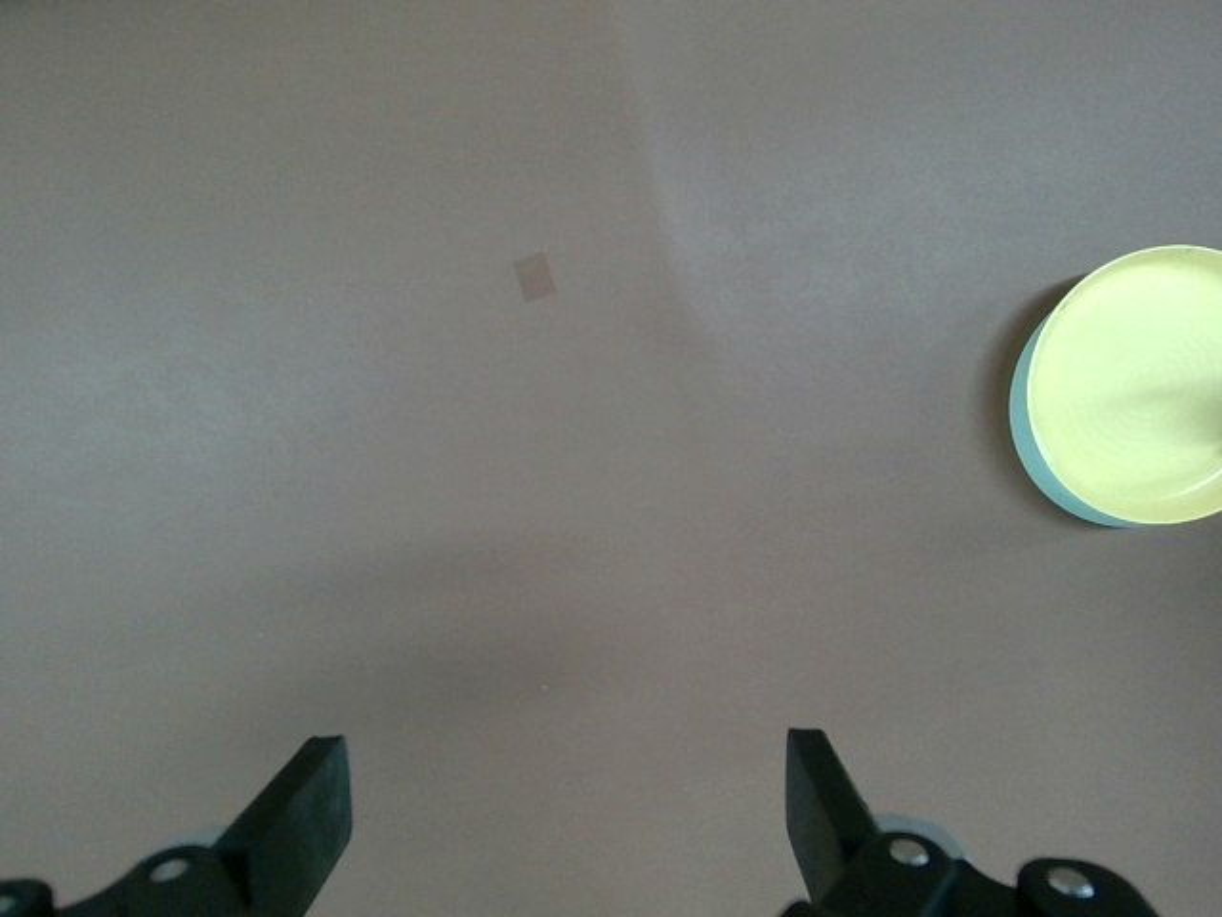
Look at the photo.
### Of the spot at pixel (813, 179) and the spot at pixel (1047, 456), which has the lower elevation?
The spot at pixel (813, 179).

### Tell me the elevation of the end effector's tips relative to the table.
15.1 in.

